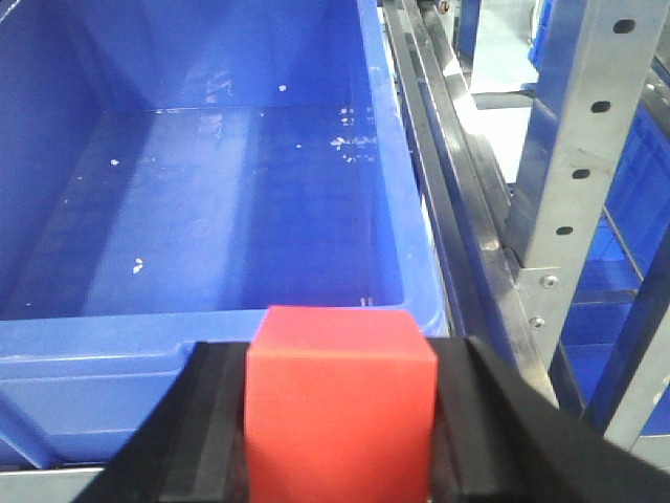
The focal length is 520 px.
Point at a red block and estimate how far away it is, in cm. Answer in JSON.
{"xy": [340, 398], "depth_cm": 8.7}
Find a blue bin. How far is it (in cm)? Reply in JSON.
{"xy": [205, 168], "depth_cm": 58.0}
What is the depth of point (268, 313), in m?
0.10
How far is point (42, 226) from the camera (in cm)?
51.1
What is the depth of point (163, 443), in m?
0.08
